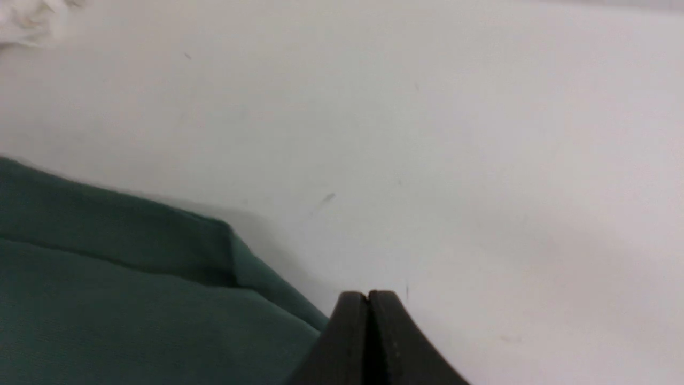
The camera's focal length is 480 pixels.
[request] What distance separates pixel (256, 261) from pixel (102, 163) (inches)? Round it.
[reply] 4 inches
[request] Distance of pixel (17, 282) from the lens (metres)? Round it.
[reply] 0.20 metres
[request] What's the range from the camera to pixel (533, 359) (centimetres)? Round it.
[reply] 16 centimetres
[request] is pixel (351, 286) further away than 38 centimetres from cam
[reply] No
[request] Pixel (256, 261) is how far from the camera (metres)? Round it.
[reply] 0.19 metres
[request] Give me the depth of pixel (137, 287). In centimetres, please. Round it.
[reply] 20 centimetres
